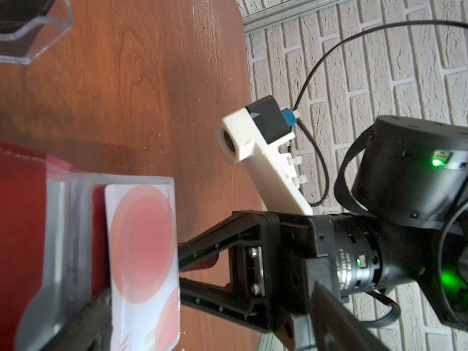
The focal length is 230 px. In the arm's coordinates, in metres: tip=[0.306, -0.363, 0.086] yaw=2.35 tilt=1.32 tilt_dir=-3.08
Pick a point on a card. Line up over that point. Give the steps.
Card: at (134, 330)
Where the gripper would land: (83, 290)
Error right in the image ~ -0.004 m
Error up in the image ~ -0.013 m
Image right, in the arm's axes = (cos(yaw), sin(yaw)) = (cos(2.35), sin(2.35)) = (-0.703, 0.711)
Image up, in the arm's axes = (-sin(yaw), cos(yaw)) = (-0.711, -0.703)
Move = error right * image right + error up * image up = -0.004 * (-0.703, 0.711) + (-0.013) * (-0.711, -0.703) = (0.012, 0.006) m
Goal = tip + move = (0.306, -0.363) + (0.012, 0.006) = (0.318, -0.357) m
Length of the move = sqrt(0.012**2 + 0.006**2) = 0.013 m
Lined up already (within 0.02 m)? 0.013 < 0.02, so yes
